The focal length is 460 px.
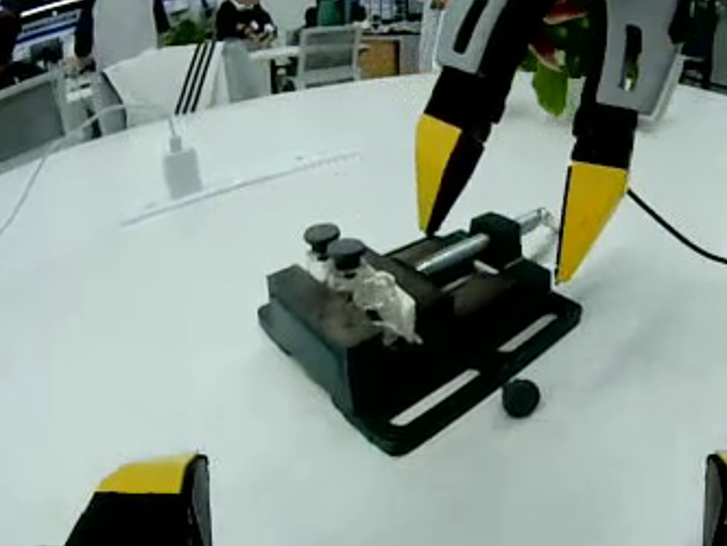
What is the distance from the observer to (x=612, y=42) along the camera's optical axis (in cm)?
13.2

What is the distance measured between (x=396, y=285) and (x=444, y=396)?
0.06 m

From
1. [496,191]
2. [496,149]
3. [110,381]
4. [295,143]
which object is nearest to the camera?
[110,381]

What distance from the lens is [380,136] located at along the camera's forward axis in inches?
25.88

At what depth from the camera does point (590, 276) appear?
296mm

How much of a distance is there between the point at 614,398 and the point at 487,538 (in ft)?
0.33

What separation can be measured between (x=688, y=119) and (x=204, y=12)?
590.3cm

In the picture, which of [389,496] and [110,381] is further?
[110,381]

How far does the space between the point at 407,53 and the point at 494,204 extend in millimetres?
4758

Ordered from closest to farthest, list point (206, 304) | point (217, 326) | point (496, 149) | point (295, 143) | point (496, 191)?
1. point (217, 326)
2. point (206, 304)
3. point (496, 191)
4. point (496, 149)
5. point (295, 143)

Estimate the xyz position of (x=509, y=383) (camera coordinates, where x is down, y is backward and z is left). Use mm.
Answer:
(52, -203, -67)

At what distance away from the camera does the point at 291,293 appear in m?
0.23

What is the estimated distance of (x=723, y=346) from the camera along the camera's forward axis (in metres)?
0.21

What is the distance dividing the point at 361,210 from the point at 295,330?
0.21 metres

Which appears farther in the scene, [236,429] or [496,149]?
[496,149]

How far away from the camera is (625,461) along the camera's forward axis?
166mm

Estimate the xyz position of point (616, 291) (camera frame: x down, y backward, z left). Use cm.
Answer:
(1.3, -27.8, -16.9)

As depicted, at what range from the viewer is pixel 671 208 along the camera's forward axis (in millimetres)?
390

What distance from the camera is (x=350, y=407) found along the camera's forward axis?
202 mm

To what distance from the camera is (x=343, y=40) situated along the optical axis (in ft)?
9.87

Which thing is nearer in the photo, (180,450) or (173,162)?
(180,450)

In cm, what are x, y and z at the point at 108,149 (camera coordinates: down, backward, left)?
(-23.2, -79.0, 51.3)

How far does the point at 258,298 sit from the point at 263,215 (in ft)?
0.48
